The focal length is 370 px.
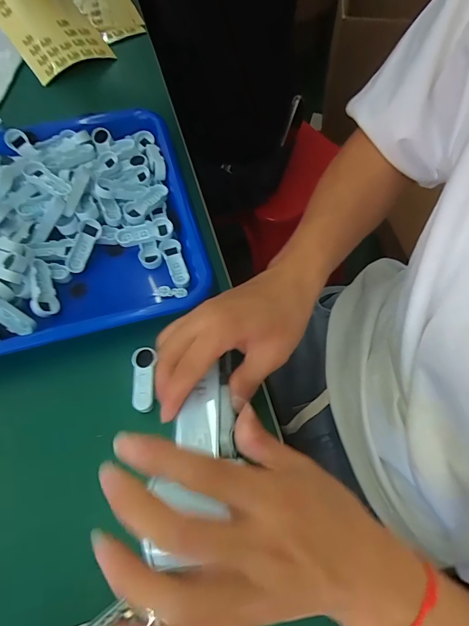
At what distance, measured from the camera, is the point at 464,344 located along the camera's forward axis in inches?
8.59

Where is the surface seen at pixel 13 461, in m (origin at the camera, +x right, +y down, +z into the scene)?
(-0.160, 0.109, 0.273)

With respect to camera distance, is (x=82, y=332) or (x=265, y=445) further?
(x=82, y=332)

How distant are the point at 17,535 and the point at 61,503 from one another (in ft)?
0.100

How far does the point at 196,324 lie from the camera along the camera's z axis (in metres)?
0.248

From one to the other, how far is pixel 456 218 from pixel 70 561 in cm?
34.0

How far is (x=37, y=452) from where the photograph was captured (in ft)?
0.913

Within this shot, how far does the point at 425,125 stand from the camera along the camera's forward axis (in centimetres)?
26.6

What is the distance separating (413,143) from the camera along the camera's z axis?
0.277 m

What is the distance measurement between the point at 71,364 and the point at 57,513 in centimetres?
10.9

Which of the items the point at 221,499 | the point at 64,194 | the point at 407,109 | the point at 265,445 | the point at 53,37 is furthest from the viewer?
the point at 53,37

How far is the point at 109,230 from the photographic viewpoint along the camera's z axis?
355 millimetres

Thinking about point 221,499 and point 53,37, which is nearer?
point 221,499

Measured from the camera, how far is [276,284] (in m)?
0.258

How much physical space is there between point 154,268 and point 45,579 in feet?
0.799

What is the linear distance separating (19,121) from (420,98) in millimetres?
452

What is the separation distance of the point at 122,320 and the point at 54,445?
0.348 ft

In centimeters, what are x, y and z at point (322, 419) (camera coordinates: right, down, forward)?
(9.0, 10.8, 36.0)

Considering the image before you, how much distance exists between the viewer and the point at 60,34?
45.8cm

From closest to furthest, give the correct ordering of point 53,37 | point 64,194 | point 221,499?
point 221,499 < point 64,194 < point 53,37

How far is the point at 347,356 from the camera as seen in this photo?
1.181 ft

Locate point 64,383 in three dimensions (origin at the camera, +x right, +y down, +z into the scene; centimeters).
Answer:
(-13.5, 5.7, 30.0)

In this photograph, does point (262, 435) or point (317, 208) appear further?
point (317, 208)
